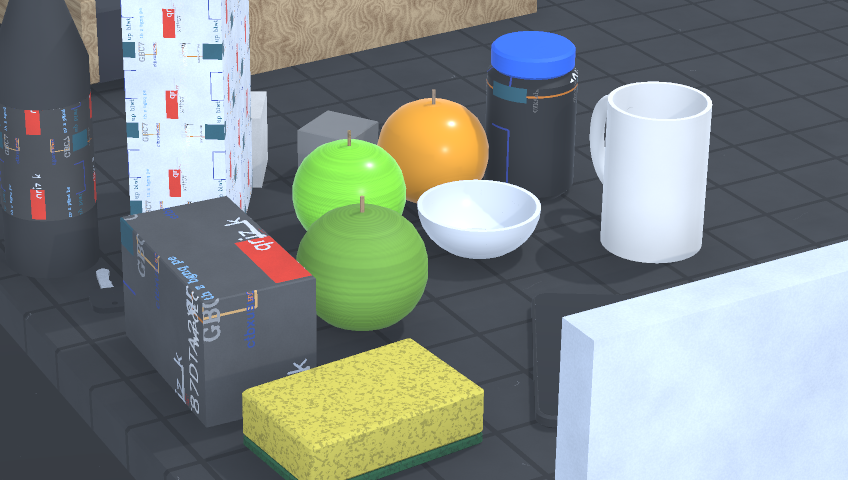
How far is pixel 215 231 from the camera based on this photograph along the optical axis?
129.5 cm

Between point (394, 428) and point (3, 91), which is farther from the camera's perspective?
point (3, 91)

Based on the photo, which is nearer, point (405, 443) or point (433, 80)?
point (405, 443)

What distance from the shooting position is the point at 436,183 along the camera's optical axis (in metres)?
1.485

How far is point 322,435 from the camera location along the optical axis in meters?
1.177

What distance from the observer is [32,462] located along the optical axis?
2.913m

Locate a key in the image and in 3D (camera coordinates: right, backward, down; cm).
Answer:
(106, 295), at (-19.7, -138.5, 3.4)

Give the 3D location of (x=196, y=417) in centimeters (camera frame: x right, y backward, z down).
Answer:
(-12.9, -126.0, 10.0)

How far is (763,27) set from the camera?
1.844 metres

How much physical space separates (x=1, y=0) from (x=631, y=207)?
606mm

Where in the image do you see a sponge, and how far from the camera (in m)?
[363,415], 1.197 m

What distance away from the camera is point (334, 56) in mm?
1771

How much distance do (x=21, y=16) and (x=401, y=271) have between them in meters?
0.279

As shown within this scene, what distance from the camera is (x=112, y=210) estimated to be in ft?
4.942

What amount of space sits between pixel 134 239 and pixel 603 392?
0.566 m

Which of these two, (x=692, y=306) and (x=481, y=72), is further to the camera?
(x=481, y=72)

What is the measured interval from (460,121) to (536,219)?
0.318 ft

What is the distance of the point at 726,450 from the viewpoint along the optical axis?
826mm

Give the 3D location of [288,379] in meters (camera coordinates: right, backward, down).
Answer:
(-0.075, -1.231, 0.077)
